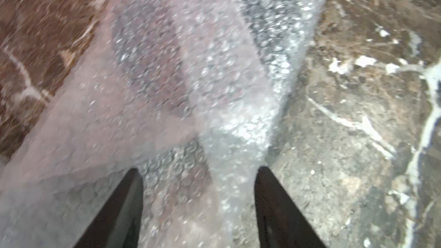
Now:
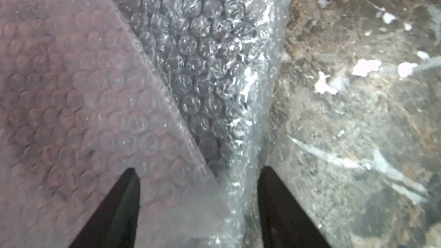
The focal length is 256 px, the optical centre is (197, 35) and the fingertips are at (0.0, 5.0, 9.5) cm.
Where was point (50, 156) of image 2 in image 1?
[145, 65]
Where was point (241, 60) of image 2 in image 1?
[289, 29]
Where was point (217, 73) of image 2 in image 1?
[272, 33]
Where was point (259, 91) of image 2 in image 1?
[297, 52]
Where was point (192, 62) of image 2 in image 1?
[257, 22]
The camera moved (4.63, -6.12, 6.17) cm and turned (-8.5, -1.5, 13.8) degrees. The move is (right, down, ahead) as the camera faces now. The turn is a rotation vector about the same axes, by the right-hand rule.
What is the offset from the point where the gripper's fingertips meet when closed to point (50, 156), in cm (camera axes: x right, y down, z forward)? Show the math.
In image 1: (145, 65)
Lens distortion: small
Without the rotation = (145, 65) rotated by (8.5, 1.5, -13.8) degrees = (156, 38)
Parallax in y = 38 - 156 = -118 px
Pixels from centre = 38 - 35 = 3 px
Depth = (focal length · move down - pixels from centre · move ahead) / parallax = (256 · (-6.12) - 3 · 6.17) / (-118) = (-1566.72 - 18.51) / (-118) = -1585.23 / (-118) = 13.4 cm
Right of the camera ≈ -7.6 cm
Down from the camera ≈ 6.0 cm
From the fingertips = (right, down, depth) - fingertips = (-7.6, 6.0, 13.4) - (0.0, 5.0, 9.5) = (-7.6, 1.0, 3.9) cm
Would the fingertips close on that exact spot? no
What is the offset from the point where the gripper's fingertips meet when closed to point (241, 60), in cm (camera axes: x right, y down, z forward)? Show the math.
In image 1: (289, 29)
Lens distortion: small
Without the rotation = (289, 29) rotated by (8.5, 1.5, -13.8) degrees = (290, -33)
Parallax in y = -33 - 60 = -93 px
Pixels from centre = -33 - 35 = -68 px
Depth = (focal length · move down - pixels from centre · move ahead) / parallax = (256 · (-6.12) - (-68) · 6.17) / (-93) = (-1566.72 - (-419.56)) / (-93) = -1147.16 / (-93) = 12.3 cm
Right of the camera = (x - centre x) · depth / focal length = (241 - 197) · 12.3 / 256 = 2.1 cm
Down from the camera = (y - centre y) · depth / focal length = (60 - 35) · 12.3 / 256 = 1.2 cm
From the fingertips = (right, down, depth) - fingertips = (2.1, 1.2, 12.3) - (0.0, 5.0, 9.5) = (2.1, -3.8, 2.8) cm
Would the fingertips close on that exact spot? no
